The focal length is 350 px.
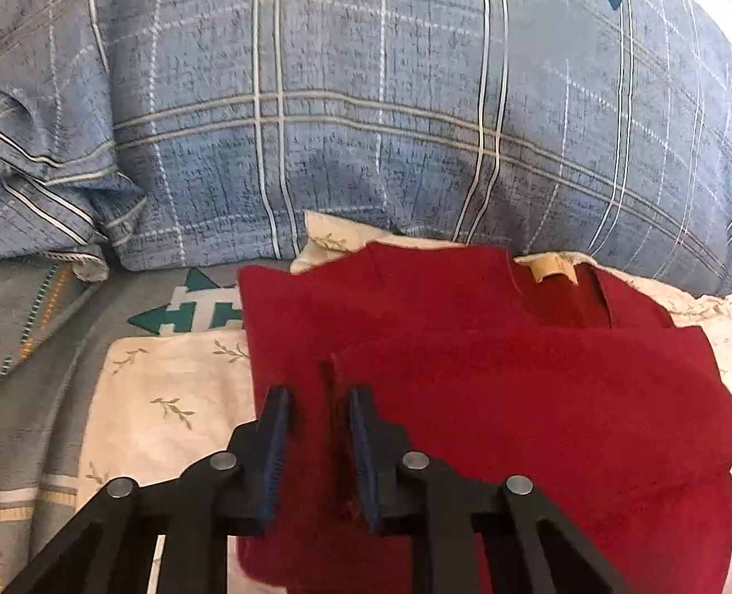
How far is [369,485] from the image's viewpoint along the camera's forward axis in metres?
0.070

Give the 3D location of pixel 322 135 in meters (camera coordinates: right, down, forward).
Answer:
(-0.024, -0.097, 0.190)

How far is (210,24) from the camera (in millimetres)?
151

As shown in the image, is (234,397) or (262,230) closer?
(234,397)

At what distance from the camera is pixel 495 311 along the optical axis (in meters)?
0.195

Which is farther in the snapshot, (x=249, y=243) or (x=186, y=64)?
(x=249, y=243)

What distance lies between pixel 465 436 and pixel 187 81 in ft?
0.802

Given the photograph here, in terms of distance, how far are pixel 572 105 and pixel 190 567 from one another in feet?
1.058

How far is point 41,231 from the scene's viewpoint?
0.136 m

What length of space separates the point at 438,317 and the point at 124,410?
0.170m

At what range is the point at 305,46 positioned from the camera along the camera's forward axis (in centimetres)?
16.5

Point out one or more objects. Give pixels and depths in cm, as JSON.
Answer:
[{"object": "cream leaf-print cloth", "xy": [167, 388], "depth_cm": 14.9}, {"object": "big blue plaid pillow", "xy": [363, 108], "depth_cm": 19.0}]

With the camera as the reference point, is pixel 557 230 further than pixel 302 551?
Yes

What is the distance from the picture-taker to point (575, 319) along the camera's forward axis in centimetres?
20.8

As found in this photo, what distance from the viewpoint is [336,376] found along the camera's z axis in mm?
125

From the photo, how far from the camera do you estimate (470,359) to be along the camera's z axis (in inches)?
5.88

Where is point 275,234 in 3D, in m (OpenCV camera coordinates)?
(-0.064, -0.045, 0.237)

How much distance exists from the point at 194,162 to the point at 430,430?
20.6 cm
